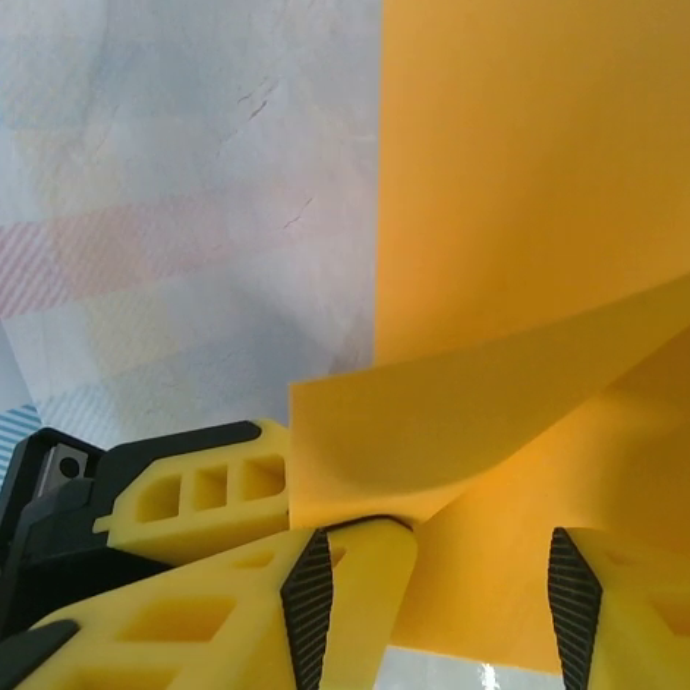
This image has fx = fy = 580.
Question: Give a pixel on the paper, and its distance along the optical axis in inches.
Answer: (598, 177), 3 in

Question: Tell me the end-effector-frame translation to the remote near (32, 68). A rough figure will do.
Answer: I don't see the remote anywhere in the frame.

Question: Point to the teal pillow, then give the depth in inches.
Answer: The camera can't see the teal pillow from here.

